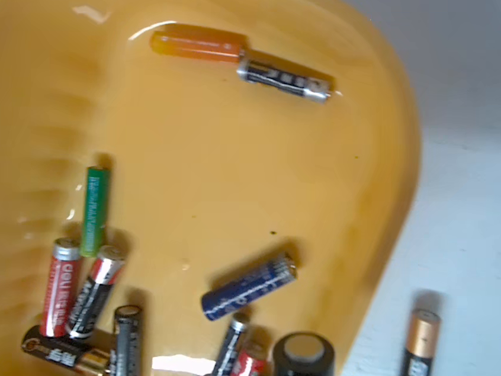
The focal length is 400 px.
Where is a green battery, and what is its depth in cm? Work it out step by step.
Position in the image: (96, 175)
Edge pixels: (90, 257), (98, 168)
Span in pixels = √((98 − 90)² + (257 − 168)²) = 89 px
Physical span ≈ 4.3 cm
Distance from the camera = focal length × physical span ÷ span in pixels = 400 × 4.3 ÷ 89 = 19.3 cm
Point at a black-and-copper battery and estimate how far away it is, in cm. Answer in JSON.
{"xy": [424, 321], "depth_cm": 17.8}
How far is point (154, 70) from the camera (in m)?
0.196
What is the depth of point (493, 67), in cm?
17.5
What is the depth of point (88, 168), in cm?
19.9
